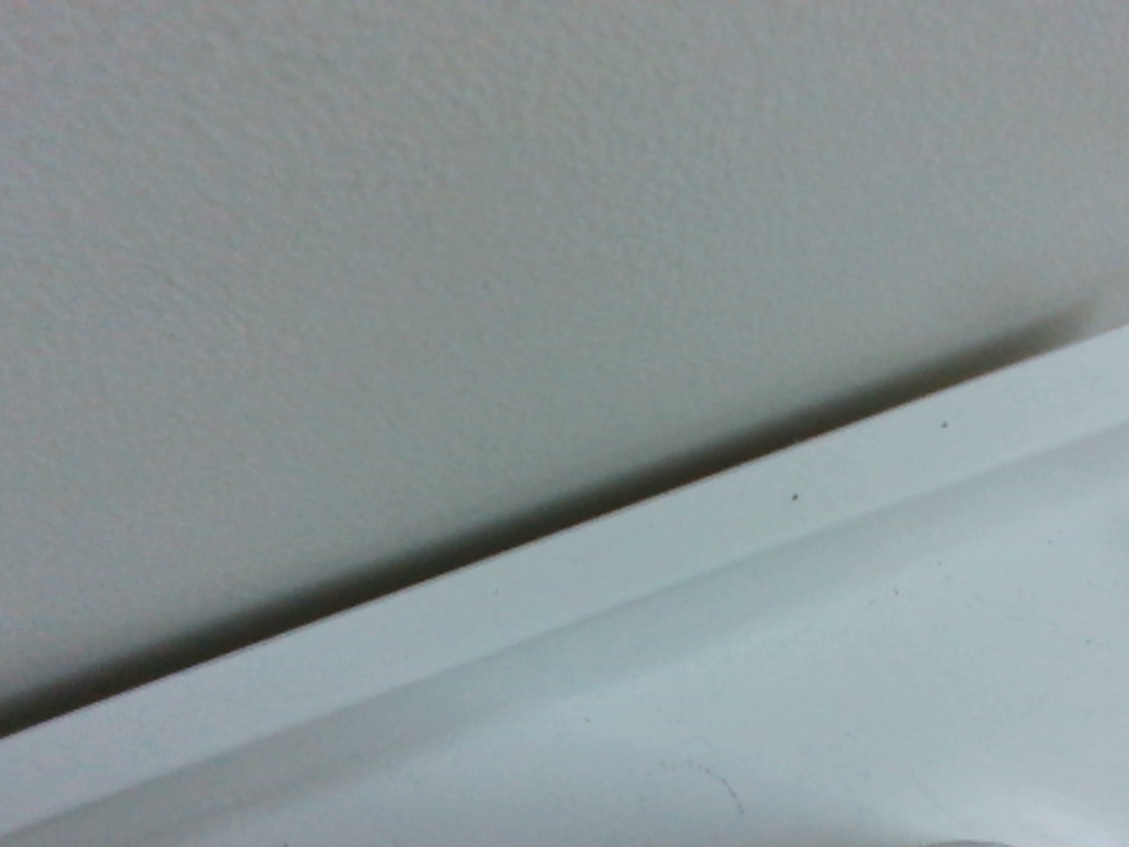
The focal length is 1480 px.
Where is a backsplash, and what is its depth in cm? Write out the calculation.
Position in the image: (688, 556)
Edge pixels: (550, 535), (580, 618)
Size in pixels = sqrt((580 - 550)**2 + (618 - 535)**2) = 88 px
Actual size ~ 1.7 cm
Distance from the camera = focal length * actual size / size in pixels = 1480 * 1.7 / 88 = 28.6 cm
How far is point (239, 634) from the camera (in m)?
0.304
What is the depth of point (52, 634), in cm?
26.5
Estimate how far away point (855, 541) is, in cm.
30.2
